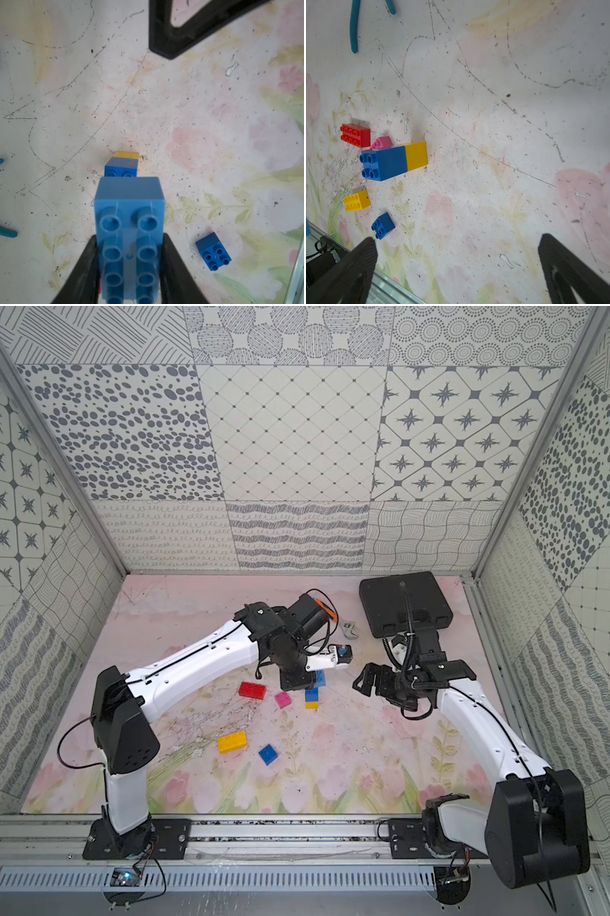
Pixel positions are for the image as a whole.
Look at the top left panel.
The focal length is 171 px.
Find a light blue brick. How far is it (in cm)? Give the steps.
Pixel: (127, 211)
Endpoints: (96, 235), (163, 235)
Apparent span = 163 - 96 = 67 px
Physical span: about 3.0 cm
Distance = focal length * physical span / apparent span = 171 * 3.0 / 67 = 7.7 cm
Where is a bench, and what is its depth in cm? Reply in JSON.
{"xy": [205, 118], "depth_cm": 22.3}
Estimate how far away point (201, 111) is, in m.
0.222
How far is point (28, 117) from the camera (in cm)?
24.4
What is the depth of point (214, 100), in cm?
21.9
